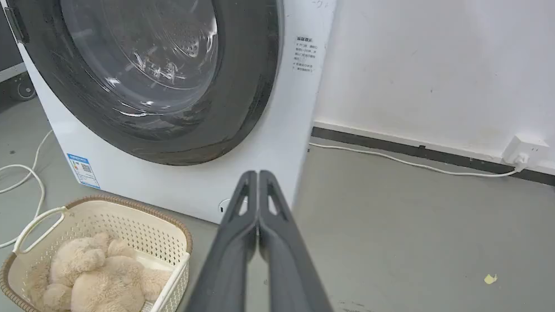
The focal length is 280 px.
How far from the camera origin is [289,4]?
362 millimetres

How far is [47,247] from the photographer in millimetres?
489

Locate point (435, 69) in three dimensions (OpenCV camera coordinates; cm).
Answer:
(47.6, -26.1, 87.4)

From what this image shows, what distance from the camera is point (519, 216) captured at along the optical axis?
862 mm

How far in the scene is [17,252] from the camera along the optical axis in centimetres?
43.1

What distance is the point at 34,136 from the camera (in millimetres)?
943

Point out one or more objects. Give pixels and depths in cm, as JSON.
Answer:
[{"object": "door", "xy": [141, 54], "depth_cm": 49.6}]

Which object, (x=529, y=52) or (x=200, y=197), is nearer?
(x=200, y=197)

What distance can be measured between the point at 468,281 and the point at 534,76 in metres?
0.613

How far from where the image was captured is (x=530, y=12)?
2.431 ft

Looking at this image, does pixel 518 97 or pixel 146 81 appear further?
pixel 518 97

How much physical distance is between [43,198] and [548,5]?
1443 millimetres

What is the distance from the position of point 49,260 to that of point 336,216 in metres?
0.686

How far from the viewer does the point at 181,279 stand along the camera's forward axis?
0.467 metres

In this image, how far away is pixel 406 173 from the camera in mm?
982

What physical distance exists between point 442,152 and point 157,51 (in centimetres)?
97.5

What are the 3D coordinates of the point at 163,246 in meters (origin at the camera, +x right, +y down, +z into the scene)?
(-0.250, 0.200, 0.581)

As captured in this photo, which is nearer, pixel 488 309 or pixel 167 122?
pixel 167 122
